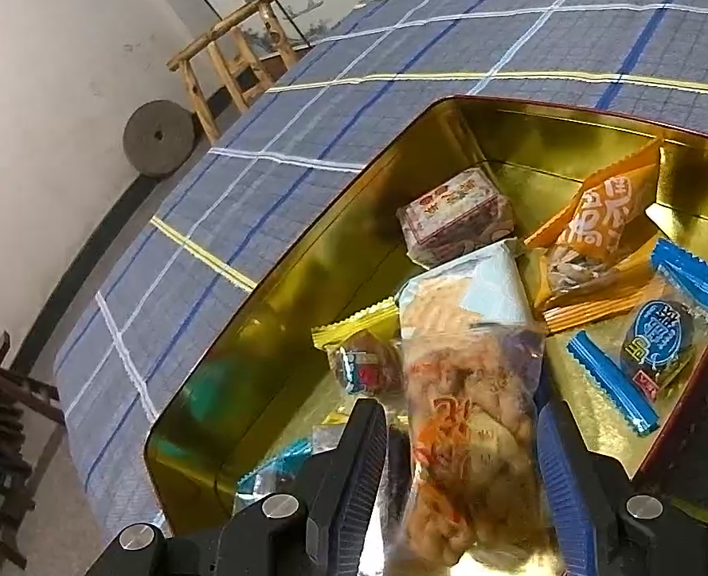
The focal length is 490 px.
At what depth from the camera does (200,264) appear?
393mm

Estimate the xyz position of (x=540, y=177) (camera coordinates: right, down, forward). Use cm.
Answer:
(9.3, -5.7, 23.2)

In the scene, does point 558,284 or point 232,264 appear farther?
point 232,264

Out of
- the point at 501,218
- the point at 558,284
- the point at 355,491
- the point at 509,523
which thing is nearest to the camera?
the point at 355,491

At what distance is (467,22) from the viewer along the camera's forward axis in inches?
16.09

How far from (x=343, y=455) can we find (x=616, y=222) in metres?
0.13

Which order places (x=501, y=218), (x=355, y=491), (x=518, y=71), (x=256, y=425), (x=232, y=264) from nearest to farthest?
(x=355, y=491) → (x=501, y=218) → (x=256, y=425) → (x=518, y=71) → (x=232, y=264)

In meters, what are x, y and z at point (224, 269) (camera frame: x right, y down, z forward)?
(-0.098, -0.013, 0.361)

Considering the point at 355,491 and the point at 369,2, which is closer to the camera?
the point at 355,491

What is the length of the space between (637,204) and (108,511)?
1.173ft

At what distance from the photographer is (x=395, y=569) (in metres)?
0.14

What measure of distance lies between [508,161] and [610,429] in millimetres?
154

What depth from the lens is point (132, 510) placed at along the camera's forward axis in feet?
0.89

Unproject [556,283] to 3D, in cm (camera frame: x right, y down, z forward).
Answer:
(7.5, -0.2, 17.1)

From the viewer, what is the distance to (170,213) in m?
0.52

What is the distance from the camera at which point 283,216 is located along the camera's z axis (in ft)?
1.17

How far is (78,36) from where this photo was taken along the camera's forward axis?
232.1 centimetres

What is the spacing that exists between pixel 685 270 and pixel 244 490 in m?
0.19

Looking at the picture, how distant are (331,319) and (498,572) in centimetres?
14.9

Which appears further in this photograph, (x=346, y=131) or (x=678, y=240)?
(x=346, y=131)

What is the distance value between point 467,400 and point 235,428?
0.14 meters

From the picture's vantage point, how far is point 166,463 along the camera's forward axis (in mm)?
212

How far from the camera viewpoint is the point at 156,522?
25.1cm
